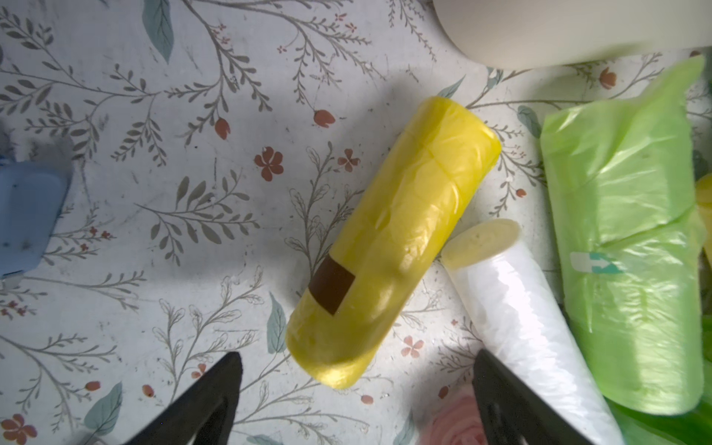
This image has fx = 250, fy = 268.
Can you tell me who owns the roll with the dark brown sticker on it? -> No, I can't tell who owns it from the photo.
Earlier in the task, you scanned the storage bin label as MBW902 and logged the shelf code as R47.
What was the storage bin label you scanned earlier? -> It was MBW902.
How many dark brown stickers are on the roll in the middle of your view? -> There is one dark brown sticker on it.
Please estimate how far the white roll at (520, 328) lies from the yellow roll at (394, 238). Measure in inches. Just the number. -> 2.8
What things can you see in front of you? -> I can see a yellow roll, a white roll, a green plastic-wrapped roll, part of a blue object, part of a pale rounded object and something pink, all on a floral-patterned surface.
